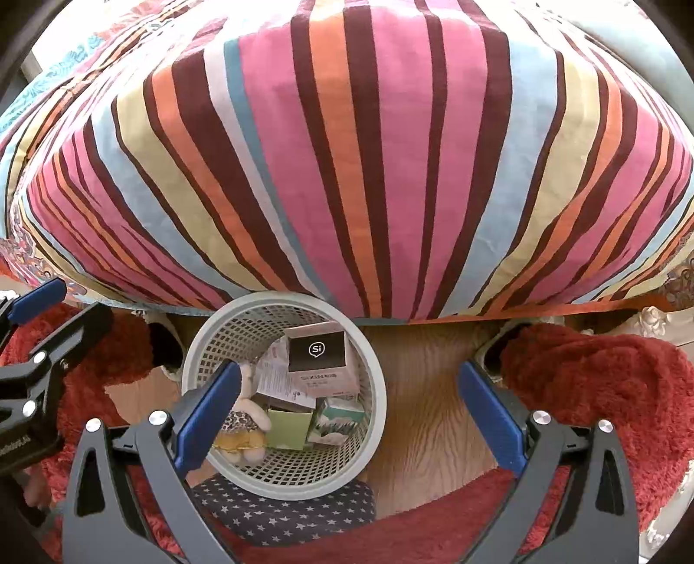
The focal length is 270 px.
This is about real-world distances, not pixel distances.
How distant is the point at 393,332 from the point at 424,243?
0.303 meters

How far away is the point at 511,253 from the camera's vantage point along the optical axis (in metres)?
0.184

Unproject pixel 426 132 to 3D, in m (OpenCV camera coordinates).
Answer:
(0.034, -0.070, 0.103)

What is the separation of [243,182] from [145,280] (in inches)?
9.07

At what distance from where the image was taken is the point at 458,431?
403 mm

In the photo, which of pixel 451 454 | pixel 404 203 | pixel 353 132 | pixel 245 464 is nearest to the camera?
pixel 353 132

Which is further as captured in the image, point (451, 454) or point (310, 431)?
point (451, 454)

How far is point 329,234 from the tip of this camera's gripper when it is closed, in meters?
0.090

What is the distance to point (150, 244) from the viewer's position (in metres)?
0.187

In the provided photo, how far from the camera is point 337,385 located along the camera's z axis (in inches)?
10.90

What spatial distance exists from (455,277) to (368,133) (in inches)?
6.35

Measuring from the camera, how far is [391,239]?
7.16 inches

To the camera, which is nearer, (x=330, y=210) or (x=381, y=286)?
(x=330, y=210)

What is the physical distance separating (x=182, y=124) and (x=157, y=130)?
18 millimetres

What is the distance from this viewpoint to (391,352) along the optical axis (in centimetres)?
45.5

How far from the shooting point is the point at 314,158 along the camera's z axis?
0.400 ft

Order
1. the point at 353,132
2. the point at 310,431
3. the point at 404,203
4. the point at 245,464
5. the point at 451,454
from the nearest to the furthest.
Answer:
the point at 353,132 < the point at 404,203 < the point at 245,464 < the point at 310,431 < the point at 451,454

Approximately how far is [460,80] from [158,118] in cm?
14.1

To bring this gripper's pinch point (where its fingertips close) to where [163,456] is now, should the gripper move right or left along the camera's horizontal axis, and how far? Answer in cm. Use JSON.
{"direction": "left", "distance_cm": 5.8}

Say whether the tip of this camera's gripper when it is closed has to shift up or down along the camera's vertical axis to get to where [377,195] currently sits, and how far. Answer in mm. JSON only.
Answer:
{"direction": "up", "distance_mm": 88}

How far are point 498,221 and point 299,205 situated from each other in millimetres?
130

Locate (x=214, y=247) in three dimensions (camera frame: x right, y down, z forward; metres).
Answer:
(-0.112, -0.032, 0.194)

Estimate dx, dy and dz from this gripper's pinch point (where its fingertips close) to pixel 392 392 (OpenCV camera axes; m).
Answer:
(0.070, 0.150, 0.304)

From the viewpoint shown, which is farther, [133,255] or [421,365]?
[421,365]

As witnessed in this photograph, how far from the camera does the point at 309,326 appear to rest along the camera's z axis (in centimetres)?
27.9

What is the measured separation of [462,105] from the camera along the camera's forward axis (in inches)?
3.38

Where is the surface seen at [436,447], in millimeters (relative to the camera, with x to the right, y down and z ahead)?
(152, 292, 398)
